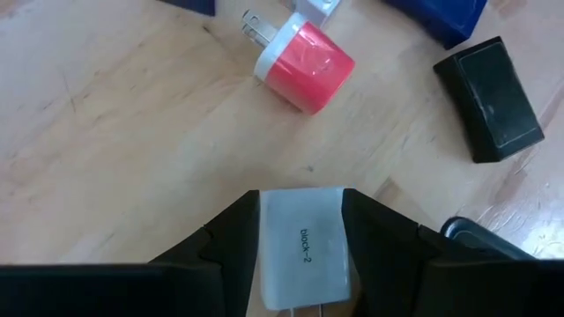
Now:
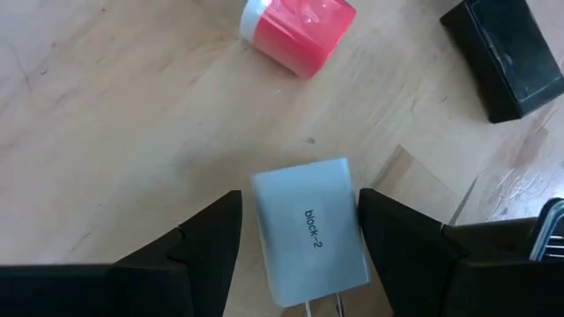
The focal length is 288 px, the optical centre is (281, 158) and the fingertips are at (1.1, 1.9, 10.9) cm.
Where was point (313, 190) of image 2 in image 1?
[310, 212]
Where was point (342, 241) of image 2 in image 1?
[329, 259]
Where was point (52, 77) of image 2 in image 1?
[93, 100]
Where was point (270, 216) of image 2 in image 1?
[271, 230]
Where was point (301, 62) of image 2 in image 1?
[306, 102]
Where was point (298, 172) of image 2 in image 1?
[299, 194]
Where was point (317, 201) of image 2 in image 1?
[312, 221]
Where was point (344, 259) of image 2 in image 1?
[328, 274]
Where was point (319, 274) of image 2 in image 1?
[306, 285]
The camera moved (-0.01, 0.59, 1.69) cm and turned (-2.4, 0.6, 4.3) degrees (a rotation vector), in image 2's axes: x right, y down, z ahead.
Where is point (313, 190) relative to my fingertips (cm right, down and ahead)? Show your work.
In image 1: (310, 212)
Lens distortion: small
With the camera's turn undone = (310, 212) rotated by (2.4, -0.6, -4.3) degrees = (310, 197)
Disparity in y = 197 - 190 = 7 px, too small to triangulate
Estimated depth ≈ 10.2 cm
Right of the camera = (x - centre x) * depth / focal length = (313 - 281) * 10.2 / 288 = 1.1 cm
Down from the camera = (y - centre y) * depth / focal length = (190 - 158) * 10.2 / 288 = 1.1 cm
Offset = (right, down, depth) - fingertips = (1.1, 1.1, 10.2) - (1.1, 1.9, 10.9) = (0.0, -0.8, -0.7) cm
Between the fingers? yes
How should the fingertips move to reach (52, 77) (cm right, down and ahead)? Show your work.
In image 1: (93, 100)
Lens distortion: small
With the camera's turn undone = (93, 100) rotated by (2.4, -0.6, -4.3) degrees = (83, 102)
Disparity in x = 83 - 52 = 31 px
Pixels from centre = 83 - 281 = -198 px
Depth = (focal length * move right - pixels from centre * move ahead) / disparity = (288 * (-0.01) - (-198) * 1.69) / 31 = (-2.88 - (-334.62)) / 31 = 331.74 / 31 = 10.7 cm
Right of the camera = (x - centre x) * depth / focal length = (52 - 281) * 10.7 / 288 = -8.5 cm
Down from the camera = (y - centre y) * depth / focal length = (77 - 158) * 10.7 / 288 = -3.0 cm
Offset = (right, down, depth) - fingertips = (-8.5, -3.0, 10.7) - (1.1, 1.9, 10.9) = (-9.6, -4.9, -0.2) cm
Between the fingers? no
